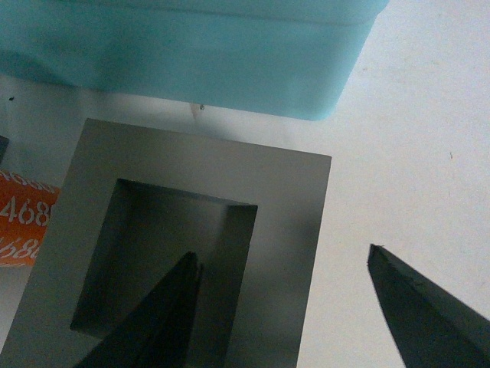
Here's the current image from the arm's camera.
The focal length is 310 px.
The along-axis distance from the fingertips to the blue box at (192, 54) works out to 7 centimeters.
The forward distance from the fingertips along the tool axis to the orange cylinder is 4 centimeters.
In the eye-in-hand camera, the up/down gap between the gripper's aim and the blue box is 5 centimeters up.
